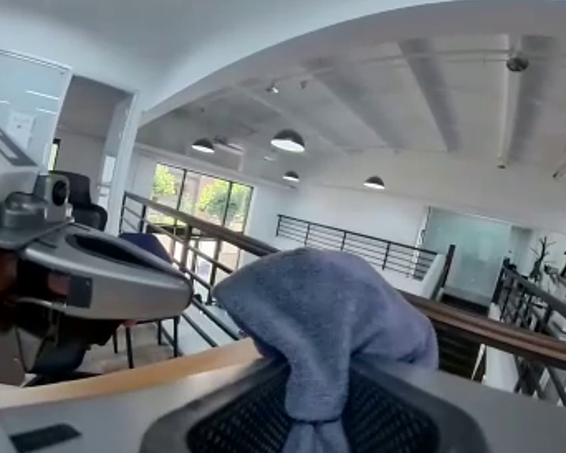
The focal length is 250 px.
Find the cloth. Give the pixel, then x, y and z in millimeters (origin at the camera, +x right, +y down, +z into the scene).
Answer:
(318, 305), at (14, 31, 96)

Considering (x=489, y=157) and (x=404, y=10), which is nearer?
(x=404, y=10)

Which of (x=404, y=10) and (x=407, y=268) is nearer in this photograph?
(x=404, y=10)

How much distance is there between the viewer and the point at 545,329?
124.1 cm

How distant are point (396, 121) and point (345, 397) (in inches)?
215.85

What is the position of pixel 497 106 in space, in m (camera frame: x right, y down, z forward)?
(3.374, -1.989, 2.904)

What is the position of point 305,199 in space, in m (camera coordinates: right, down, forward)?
(0.659, -0.818, 7.421)

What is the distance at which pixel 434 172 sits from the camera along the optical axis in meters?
5.333

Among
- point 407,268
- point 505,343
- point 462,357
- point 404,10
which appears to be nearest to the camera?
point 505,343

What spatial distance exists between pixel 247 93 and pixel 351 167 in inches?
135.09

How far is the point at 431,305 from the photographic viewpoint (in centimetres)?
69.3

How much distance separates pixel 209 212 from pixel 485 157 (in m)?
7.210

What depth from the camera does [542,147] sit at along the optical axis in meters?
3.106

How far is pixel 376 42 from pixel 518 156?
17.410ft

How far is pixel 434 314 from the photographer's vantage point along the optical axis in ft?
2.196

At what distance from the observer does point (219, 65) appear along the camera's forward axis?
1754mm

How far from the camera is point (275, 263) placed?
0.356ft

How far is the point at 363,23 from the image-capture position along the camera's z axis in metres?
0.938
